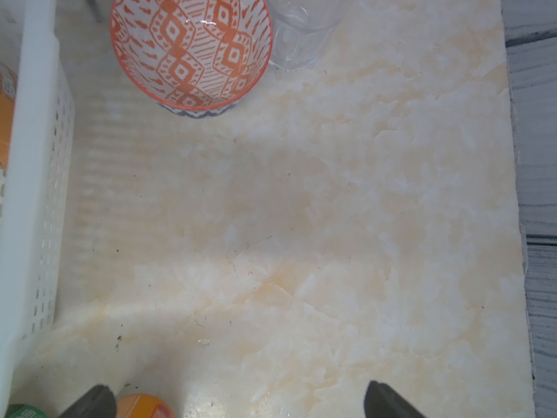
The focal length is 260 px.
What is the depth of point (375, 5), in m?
0.27
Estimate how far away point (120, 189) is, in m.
0.23
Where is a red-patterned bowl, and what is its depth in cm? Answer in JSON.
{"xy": [192, 36], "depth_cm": 23.2}
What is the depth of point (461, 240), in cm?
25.7
